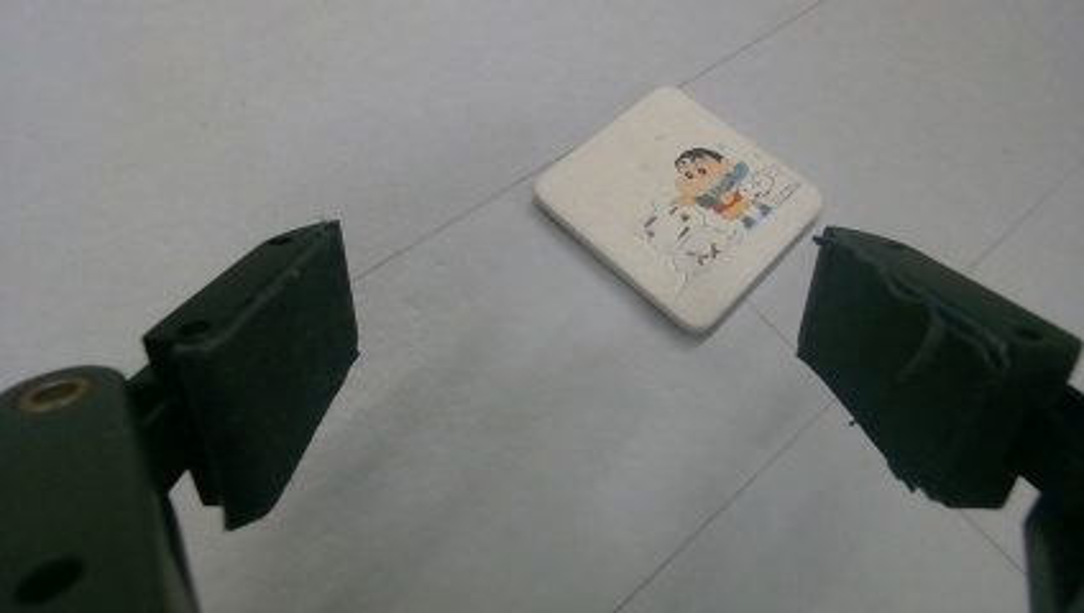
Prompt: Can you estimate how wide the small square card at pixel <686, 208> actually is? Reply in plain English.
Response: 5.6 cm wide.

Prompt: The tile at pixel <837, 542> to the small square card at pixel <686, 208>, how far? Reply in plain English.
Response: Looks like 8.3 cm.

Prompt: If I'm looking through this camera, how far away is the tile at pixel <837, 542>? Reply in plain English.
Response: Looks like 11.4 cm.

